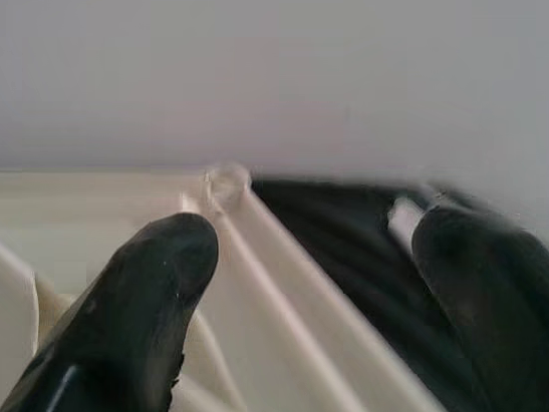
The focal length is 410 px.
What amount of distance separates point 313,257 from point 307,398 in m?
0.19

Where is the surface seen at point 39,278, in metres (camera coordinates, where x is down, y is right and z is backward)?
(0.052, -0.169, -0.294)

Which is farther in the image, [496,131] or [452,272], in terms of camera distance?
[496,131]

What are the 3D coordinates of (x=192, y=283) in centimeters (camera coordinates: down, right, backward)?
(1.6, -1.7, -8.5)

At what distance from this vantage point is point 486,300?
71mm

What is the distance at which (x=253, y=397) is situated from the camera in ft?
0.82

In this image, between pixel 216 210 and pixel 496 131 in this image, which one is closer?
pixel 216 210

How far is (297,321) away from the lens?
31.6 centimetres

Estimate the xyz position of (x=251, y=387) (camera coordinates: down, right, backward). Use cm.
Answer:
(11.6, -1.5, -25.7)

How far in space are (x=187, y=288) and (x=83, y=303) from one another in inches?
0.89

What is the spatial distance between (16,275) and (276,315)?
0.19 m

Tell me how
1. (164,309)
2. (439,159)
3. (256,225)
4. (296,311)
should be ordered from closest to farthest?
(164,309), (296,311), (256,225), (439,159)

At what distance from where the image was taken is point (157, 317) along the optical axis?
0.06 metres

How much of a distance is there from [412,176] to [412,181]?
0.036 feet

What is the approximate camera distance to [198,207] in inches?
17.28

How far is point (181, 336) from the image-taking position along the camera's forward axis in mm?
79

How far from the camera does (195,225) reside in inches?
3.58

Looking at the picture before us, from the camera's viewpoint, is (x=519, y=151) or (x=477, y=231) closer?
(x=477, y=231)

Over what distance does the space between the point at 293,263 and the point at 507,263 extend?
1.051 ft

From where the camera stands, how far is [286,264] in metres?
0.38

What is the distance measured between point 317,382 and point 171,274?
228 millimetres

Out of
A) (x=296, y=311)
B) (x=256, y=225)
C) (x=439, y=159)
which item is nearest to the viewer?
(x=296, y=311)

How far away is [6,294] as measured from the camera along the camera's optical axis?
0.28m
